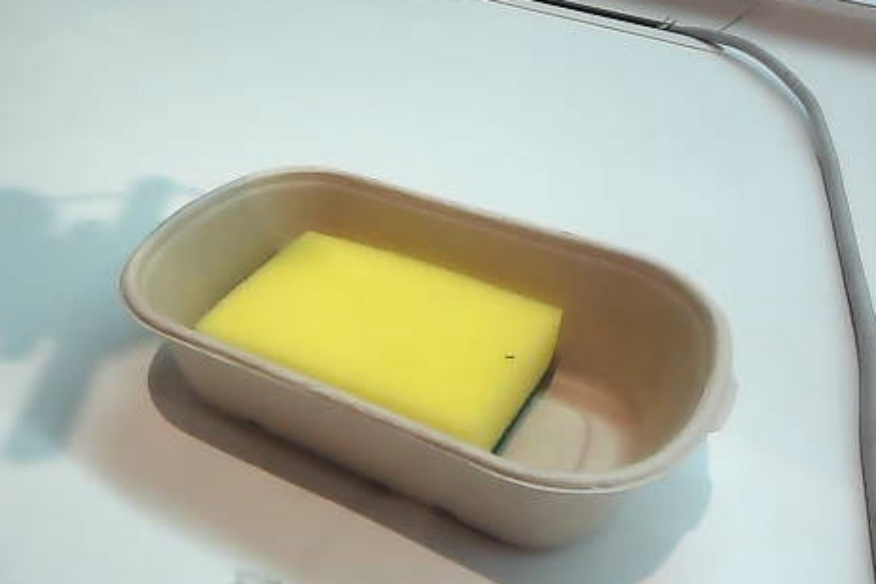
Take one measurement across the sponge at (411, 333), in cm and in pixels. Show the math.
Real size ≈ 10.2 cm
Endpoints: (256, 270), (535, 384)
Size in the image = √((535 - 256)² + (384 - 270)²) = 301 px
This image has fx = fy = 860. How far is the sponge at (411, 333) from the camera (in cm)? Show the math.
Depth = focal length × real size / size in the image = 860 × 10.2 / 301 = 29.1 cm
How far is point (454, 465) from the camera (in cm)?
22.6
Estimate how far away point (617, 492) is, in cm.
20.8
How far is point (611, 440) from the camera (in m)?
0.274
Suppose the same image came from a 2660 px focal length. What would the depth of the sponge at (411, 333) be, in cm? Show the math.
Depth = focal length × real size / size in the image = 2660 × 10.2 / 301 = 90.1 cm
